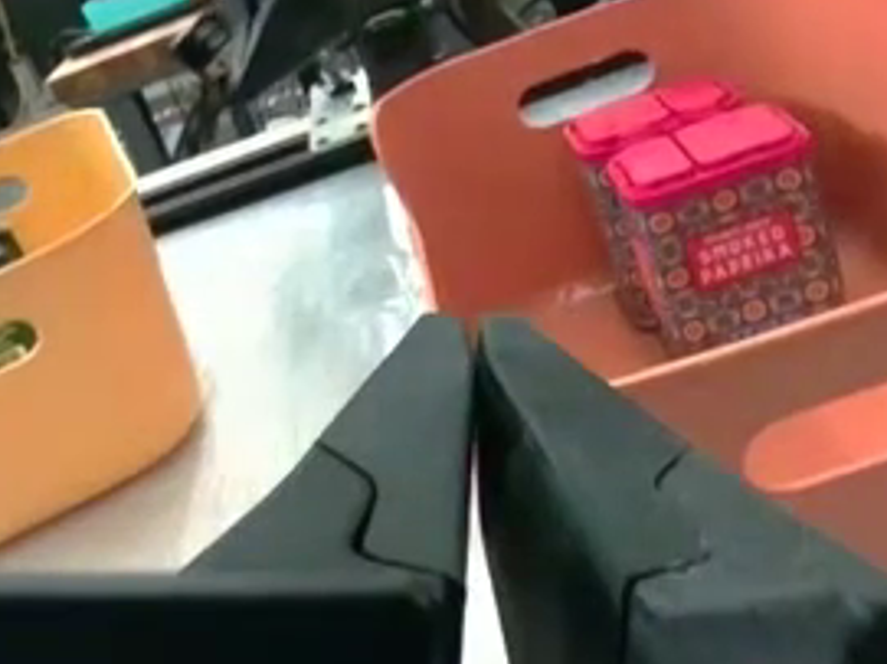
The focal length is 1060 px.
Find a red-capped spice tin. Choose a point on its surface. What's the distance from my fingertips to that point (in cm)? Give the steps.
Where the fingertips would meet: pixel (478, 369), depth ≈ 11.0 cm
Red-capped spice tin: pixel (711, 184), depth ≈ 36.8 cm
Ahead = object depth - fingertip depth = 36.8 - 11.0 = 25.8 cm
Right of the fingertips ≈ 10.5 cm
Down from the fingertips ≈ -1.9 cm
Straight-line distance = √(ahead² + right² + down²) = √(25.8² + 10.5² + (-1.9)²) = 27.9 cm
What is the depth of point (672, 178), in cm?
37.2
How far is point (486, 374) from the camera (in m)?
0.090
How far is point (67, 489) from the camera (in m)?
0.465
